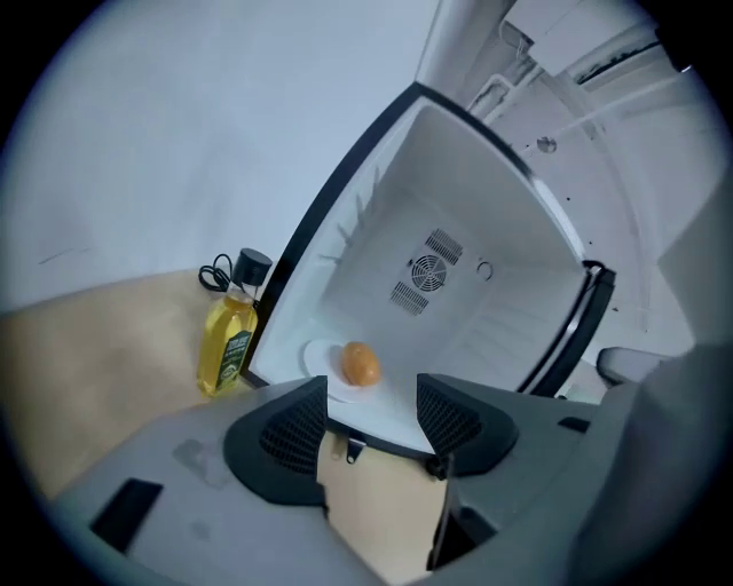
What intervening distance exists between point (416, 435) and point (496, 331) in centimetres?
25.2

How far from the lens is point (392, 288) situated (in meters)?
0.376

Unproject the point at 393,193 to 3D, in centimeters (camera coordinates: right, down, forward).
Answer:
(5.0, -20.4, 32.9)

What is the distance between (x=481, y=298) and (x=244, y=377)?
19.28 inches

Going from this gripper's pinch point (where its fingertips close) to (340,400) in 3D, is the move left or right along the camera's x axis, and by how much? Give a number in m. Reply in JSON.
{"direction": "left", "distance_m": 0.051}

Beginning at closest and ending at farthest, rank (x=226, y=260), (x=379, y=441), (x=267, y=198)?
(x=379, y=441) < (x=226, y=260) < (x=267, y=198)

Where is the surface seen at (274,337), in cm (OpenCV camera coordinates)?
(-12.3, 5.9, 20.4)

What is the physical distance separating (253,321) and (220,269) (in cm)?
28.2

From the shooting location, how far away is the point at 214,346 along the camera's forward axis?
0.147 m

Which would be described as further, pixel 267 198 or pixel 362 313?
pixel 267 198

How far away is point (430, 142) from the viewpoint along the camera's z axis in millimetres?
176

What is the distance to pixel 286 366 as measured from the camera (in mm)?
222

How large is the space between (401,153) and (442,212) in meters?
0.187

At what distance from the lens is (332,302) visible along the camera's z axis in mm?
380

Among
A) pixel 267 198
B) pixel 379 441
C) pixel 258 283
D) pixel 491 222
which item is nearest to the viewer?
pixel 258 283

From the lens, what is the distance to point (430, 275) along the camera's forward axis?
0.368 metres

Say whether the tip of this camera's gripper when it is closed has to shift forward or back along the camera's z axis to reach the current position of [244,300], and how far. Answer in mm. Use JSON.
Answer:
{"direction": "forward", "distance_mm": 41}

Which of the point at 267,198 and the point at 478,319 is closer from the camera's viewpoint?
the point at 478,319

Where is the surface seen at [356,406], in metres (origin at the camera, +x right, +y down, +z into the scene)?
(-0.020, 0.182, 0.243)

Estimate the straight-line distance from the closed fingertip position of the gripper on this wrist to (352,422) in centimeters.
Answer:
17.2

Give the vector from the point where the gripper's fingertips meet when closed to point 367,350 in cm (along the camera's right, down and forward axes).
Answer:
(-1.2, 4.8, 17.7)

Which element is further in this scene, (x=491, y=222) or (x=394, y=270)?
(x=394, y=270)

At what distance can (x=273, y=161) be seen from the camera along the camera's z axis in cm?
37.3

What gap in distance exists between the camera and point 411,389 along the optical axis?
0.360 meters

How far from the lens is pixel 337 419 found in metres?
0.205

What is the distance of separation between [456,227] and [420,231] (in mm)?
84

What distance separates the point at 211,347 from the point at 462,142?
1.235 ft
